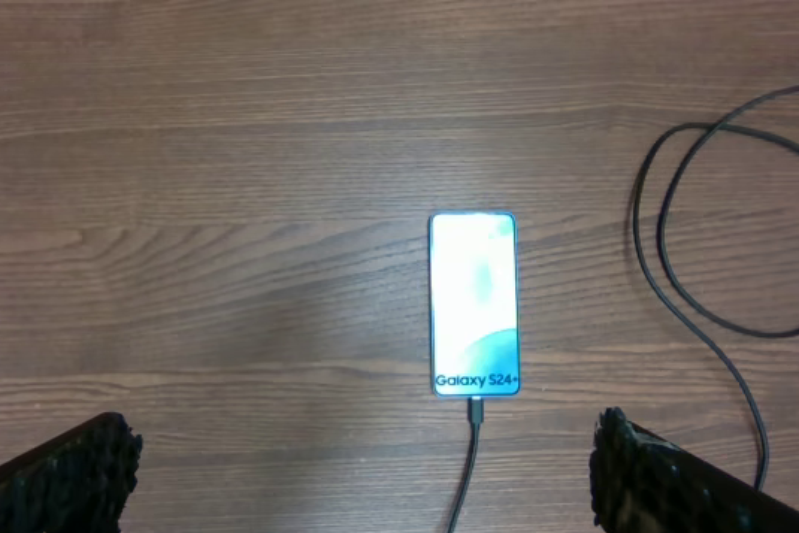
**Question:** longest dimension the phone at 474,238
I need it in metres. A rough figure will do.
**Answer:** 0.15 metres

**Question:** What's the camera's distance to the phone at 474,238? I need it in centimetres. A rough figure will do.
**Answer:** 42 centimetres

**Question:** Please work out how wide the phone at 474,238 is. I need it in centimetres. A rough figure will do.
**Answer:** 7 centimetres

